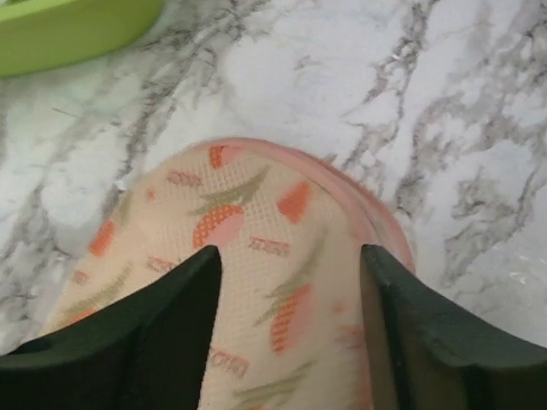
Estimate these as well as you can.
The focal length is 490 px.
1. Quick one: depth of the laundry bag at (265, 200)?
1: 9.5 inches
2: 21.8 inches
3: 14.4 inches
1
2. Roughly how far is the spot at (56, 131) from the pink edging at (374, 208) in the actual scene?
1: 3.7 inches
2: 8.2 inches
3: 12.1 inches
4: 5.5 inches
2
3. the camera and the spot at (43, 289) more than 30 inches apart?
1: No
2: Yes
1
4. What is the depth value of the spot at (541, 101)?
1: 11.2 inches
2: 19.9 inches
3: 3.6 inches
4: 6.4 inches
1
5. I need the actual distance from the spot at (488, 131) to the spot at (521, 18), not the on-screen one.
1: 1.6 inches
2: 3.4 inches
2
